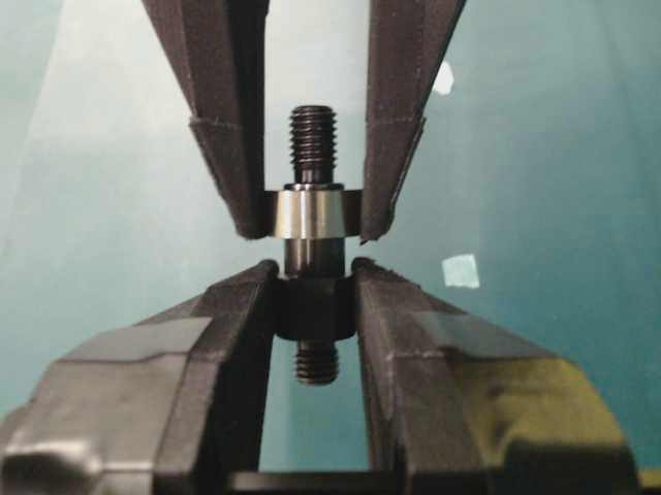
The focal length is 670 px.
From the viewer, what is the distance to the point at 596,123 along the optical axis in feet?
0.79

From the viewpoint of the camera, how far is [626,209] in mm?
227

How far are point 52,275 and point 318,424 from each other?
118mm

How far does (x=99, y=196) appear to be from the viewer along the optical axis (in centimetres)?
26.7

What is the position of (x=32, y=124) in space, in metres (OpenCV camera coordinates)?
(-0.127, -0.058, 0.290)

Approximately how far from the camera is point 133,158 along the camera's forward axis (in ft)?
0.90

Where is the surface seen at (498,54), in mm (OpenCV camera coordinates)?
(66, -78, 258)

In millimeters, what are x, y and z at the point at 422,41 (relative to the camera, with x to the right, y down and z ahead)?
(16, -35, 109)

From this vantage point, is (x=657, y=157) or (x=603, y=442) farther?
(x=657, y=157)

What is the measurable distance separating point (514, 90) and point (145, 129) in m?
0.15

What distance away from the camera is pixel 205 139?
125mm

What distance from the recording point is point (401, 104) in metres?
0.12

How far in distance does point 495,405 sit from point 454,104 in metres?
0.20

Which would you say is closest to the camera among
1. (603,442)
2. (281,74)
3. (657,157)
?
(603,442)

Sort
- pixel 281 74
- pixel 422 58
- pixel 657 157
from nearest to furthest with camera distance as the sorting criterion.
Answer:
pixel 422 58, pixel 657 157, pixel 281 74

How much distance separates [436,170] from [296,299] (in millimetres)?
110

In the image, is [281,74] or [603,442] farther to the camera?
[281,74]

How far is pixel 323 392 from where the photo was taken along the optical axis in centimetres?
22.3

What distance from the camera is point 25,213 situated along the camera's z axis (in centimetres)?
27.1

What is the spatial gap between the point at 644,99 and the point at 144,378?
0.23 meters

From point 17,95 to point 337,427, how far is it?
0.680ft

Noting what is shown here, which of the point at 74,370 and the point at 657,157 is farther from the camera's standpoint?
the point at 657,157

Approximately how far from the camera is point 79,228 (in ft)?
0.86
